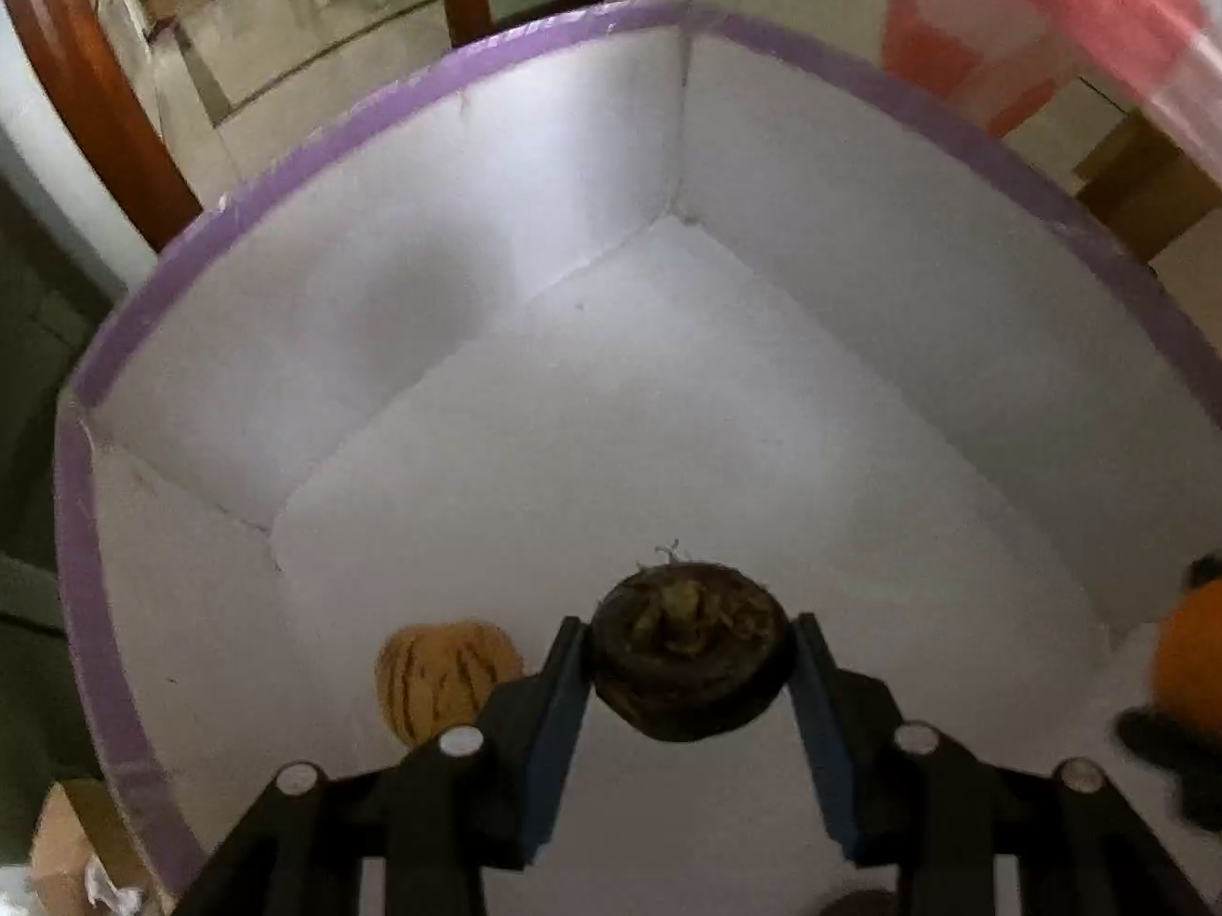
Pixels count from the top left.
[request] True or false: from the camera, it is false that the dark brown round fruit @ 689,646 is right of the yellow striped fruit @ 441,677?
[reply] false
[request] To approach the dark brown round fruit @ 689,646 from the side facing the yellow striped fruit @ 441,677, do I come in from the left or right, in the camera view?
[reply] left
